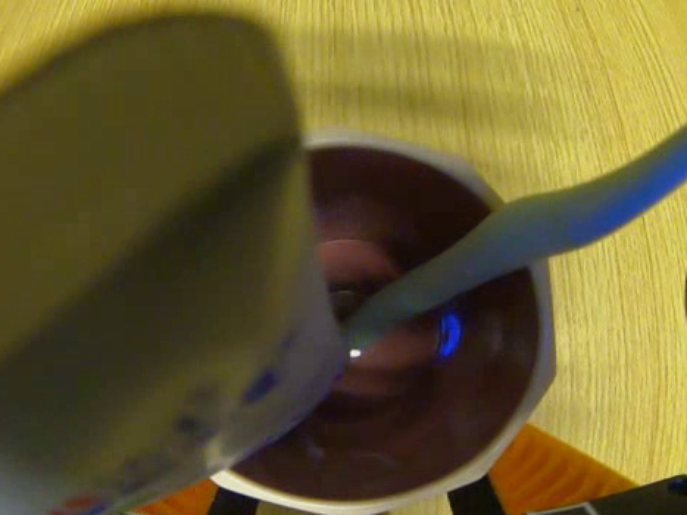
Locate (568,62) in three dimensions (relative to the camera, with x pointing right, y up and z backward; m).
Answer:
(0.156, 0.150, -0.271)

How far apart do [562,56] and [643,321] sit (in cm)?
20.7

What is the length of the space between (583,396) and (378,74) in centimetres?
25.2

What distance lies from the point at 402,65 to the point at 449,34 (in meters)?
0.046

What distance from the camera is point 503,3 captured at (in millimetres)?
280

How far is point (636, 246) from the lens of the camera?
24.8 cm

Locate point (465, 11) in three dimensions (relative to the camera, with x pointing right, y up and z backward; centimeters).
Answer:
(8.6, 19.5, -28.0)

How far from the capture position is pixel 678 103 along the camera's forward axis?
265 mm

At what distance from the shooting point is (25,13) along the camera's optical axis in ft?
0.946

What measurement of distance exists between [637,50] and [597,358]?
0.256 metres

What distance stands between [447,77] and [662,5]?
0.779 feet

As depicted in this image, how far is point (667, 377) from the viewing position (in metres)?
0.229

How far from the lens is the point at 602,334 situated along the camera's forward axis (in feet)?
0.781

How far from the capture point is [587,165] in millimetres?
258

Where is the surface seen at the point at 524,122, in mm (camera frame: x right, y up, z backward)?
(113, 94, -266)

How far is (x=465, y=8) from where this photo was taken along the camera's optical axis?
0.919 feet

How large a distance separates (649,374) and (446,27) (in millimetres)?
287

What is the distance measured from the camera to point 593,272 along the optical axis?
246 millimetres
